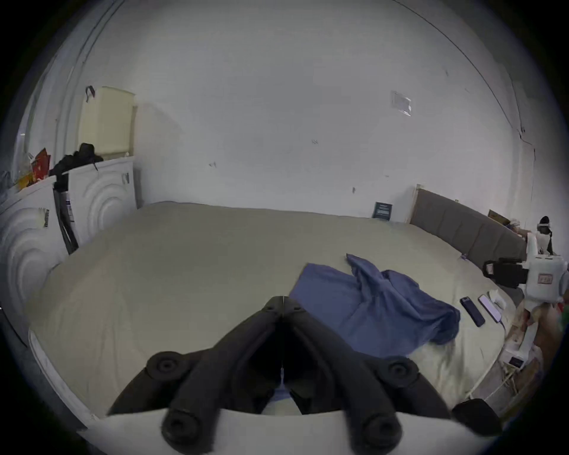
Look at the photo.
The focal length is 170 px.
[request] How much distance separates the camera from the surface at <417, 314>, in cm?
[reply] 31.3 centimetres
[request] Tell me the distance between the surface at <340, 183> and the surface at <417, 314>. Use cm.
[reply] 94.7 centimetres
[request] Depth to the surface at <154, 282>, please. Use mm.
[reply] 350 millimetres
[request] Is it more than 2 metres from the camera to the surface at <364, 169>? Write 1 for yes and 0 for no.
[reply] 0
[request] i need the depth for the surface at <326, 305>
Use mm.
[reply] 370 millimetres
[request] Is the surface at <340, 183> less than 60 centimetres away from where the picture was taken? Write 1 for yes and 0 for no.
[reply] 0
